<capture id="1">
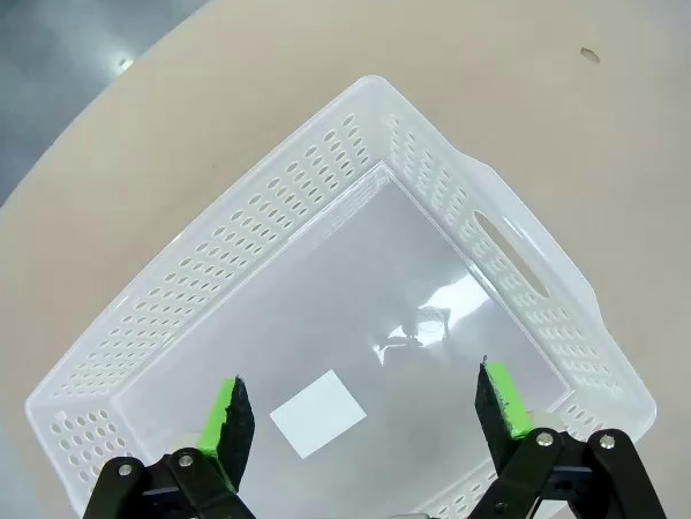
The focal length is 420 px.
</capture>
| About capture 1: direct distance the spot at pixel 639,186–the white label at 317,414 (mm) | 256 |
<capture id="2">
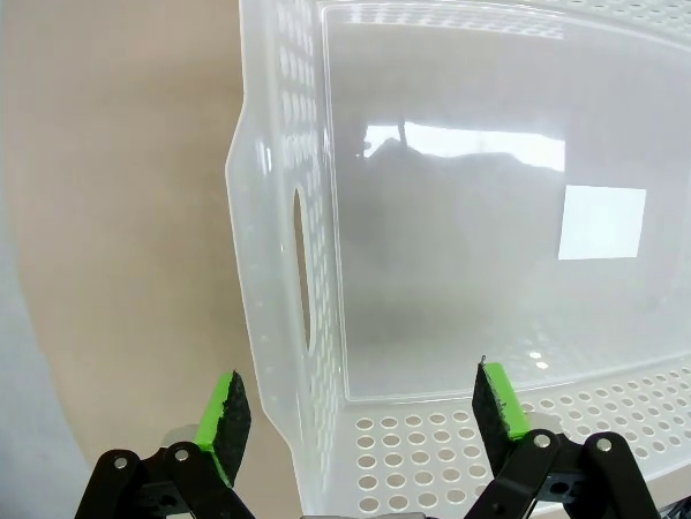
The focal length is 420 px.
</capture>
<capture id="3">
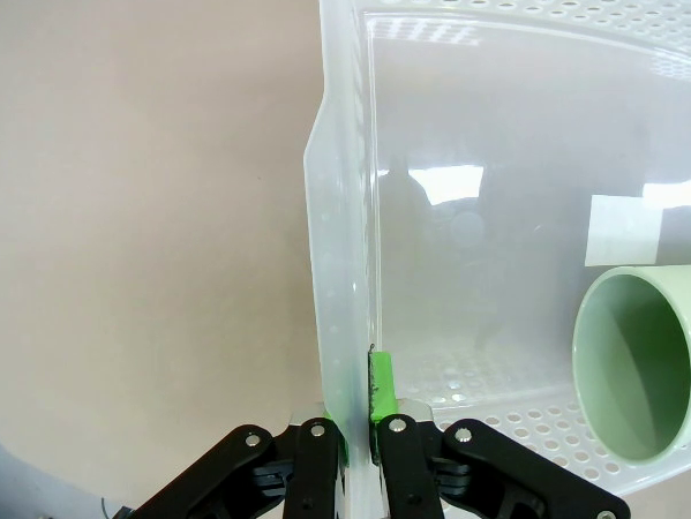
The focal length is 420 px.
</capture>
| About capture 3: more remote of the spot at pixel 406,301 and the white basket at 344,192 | spot at pixel 406,301 |
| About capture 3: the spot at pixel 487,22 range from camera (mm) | 166 |
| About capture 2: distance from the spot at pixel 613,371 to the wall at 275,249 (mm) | 210 |
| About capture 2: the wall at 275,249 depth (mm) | 106 |
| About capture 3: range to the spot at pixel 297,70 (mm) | 193 |
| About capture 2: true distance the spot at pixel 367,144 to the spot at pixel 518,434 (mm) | 119 |
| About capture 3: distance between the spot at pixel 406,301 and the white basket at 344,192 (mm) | 124 |
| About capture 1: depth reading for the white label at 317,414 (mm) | 242 |
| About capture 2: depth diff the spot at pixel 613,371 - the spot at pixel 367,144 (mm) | 39 |
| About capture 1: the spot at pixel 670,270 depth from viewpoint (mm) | 216 |
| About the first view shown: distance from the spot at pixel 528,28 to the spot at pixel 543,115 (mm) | 74 |
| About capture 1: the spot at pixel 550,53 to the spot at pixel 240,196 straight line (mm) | 232 |
